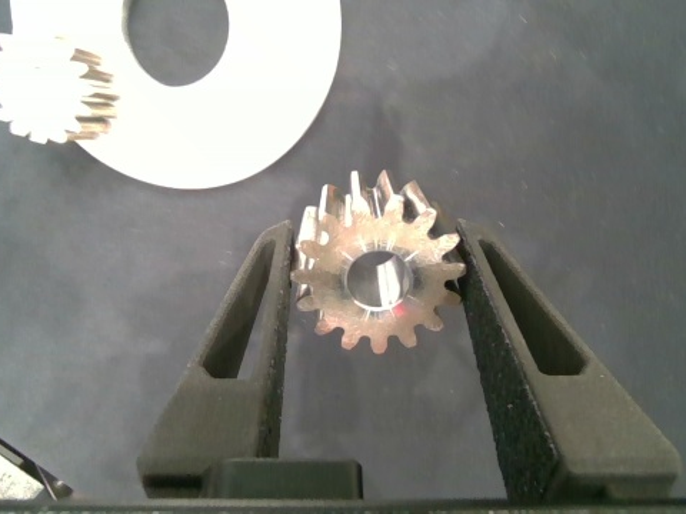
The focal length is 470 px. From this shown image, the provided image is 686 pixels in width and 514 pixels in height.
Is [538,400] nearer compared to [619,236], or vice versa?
[538,400]

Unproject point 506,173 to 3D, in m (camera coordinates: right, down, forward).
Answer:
(0.073, -0.038, 0.210)

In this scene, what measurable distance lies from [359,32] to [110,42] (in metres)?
0.106

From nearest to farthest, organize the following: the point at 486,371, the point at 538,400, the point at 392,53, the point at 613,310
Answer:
the point at 538,400 → the point at 486,371 → the point at 392,53 → the point at 613,310

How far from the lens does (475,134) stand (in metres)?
0.206

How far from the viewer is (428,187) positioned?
0.699 ft

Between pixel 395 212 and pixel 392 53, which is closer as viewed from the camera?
pixel 395 212

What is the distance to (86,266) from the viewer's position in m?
0.229

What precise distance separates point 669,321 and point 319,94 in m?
0.198

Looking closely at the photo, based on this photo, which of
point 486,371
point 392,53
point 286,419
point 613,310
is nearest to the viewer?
point 486,371

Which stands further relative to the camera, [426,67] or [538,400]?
[426,67]

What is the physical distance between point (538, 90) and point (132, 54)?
0.177 m

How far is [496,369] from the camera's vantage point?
0.090 meters

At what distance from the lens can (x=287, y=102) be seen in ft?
0.651

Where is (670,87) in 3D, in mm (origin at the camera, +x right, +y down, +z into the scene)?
(138, -72, 199)

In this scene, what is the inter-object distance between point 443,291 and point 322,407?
160 mm

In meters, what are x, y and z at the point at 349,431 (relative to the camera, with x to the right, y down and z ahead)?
(0.003, 0.095, 0.251)

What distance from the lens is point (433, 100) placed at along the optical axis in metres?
0.203

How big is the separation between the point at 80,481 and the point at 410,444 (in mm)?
195

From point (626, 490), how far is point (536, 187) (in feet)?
0.550

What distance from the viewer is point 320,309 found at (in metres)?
0.112

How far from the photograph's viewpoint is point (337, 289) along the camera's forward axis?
0.361ft

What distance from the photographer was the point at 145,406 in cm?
25.1
